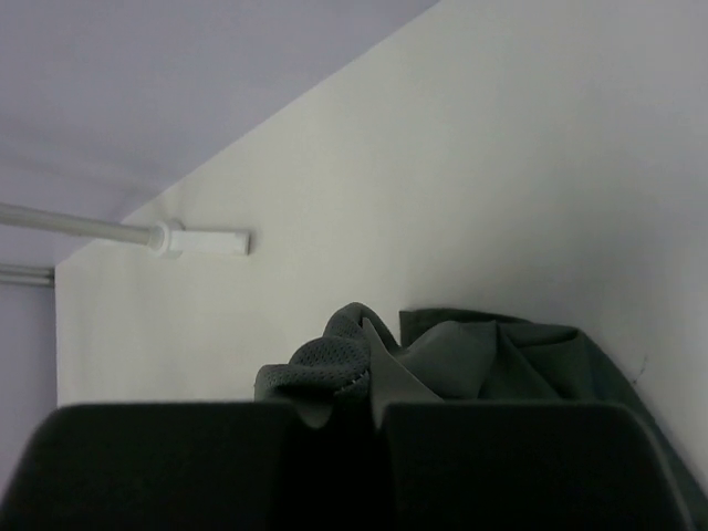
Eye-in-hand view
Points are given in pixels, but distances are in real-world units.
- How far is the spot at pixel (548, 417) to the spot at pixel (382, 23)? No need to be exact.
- Best guess: 510 millimeters.
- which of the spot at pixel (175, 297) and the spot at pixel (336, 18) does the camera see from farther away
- I'd go with the spot at pixel (175, 297).
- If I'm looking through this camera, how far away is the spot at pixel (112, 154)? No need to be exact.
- 570 millimeters, roughly.
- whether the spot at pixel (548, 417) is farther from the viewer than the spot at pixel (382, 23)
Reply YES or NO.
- NO
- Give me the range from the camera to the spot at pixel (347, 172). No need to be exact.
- The spot at pixel (347, 172) sits about 494 millimeters away.
